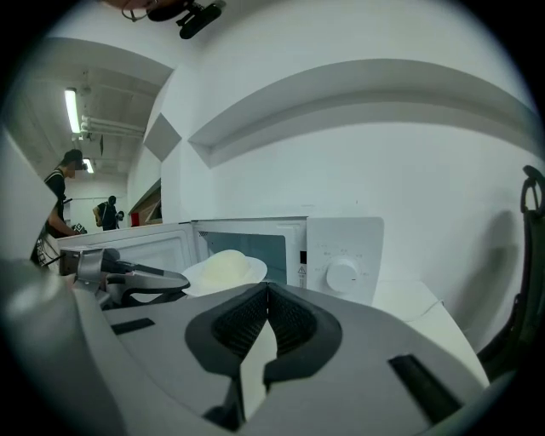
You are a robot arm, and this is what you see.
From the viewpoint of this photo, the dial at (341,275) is 5.7 in away.
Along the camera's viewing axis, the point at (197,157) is 26.2 in out.
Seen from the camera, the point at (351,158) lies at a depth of 14.7 in.
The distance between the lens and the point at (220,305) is 2.6 in.
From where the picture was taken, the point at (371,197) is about 14.1 in away.
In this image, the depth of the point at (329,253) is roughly 6.1 in.
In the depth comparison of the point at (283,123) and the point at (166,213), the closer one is the point at (283,123).
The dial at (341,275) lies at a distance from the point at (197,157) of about 34.0 in.
